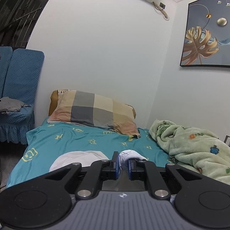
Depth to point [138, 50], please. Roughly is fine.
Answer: ~135 centimetres
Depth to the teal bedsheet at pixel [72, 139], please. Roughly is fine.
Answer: ~64 centimetres
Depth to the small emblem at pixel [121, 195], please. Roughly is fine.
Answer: ~6 centimetres
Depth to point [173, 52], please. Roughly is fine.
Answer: ~135 centimetres
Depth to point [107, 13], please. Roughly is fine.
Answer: ~113 centimetres
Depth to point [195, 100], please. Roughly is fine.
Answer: ~101 centimetres
